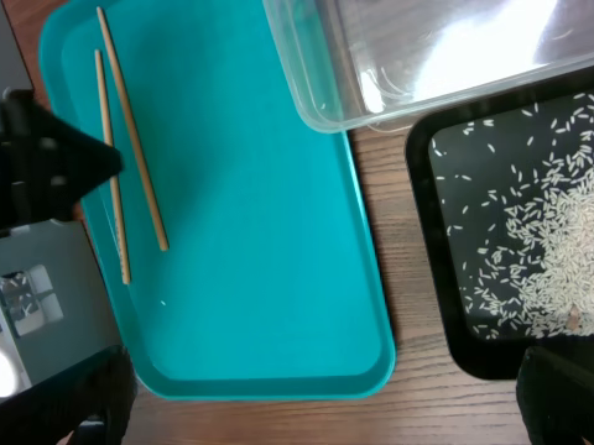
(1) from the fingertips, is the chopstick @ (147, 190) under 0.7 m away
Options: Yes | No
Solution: Yes
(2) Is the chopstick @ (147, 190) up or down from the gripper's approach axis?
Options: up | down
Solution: down
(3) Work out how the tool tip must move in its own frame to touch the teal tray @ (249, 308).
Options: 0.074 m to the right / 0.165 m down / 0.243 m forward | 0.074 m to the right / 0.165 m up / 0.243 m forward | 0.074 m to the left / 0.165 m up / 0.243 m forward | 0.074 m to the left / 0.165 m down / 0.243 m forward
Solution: 0.074 m to the left / 0.165 m down / 0.243 m forward
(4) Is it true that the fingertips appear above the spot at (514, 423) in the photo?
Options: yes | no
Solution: yes
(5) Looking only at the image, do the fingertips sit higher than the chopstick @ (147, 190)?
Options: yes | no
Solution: no
